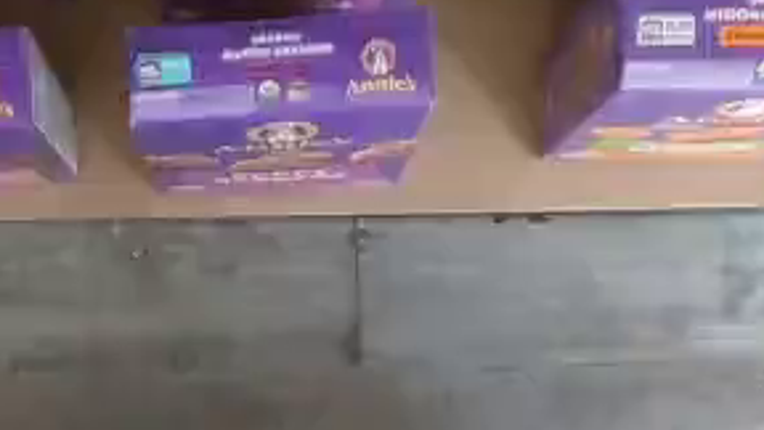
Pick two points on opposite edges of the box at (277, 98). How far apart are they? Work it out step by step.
True span ~ 13.6 cm
Edges: (130, 103), (433, 94)
Apparent span = sqrt((433 - 130)**2 + (103 - 94)**2) = 303 px
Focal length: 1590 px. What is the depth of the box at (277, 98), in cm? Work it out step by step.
Distance = focal length * true span / apparent span = 1590 * 13.6 / 303 = 71.4 cm
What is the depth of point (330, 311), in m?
0.999
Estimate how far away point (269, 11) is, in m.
0.888
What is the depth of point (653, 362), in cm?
99.2
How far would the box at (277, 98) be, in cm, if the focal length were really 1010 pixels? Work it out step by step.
Distance = focal length * true span / apparent span = 1010 * 13.6 / 303 = 45.3 cm
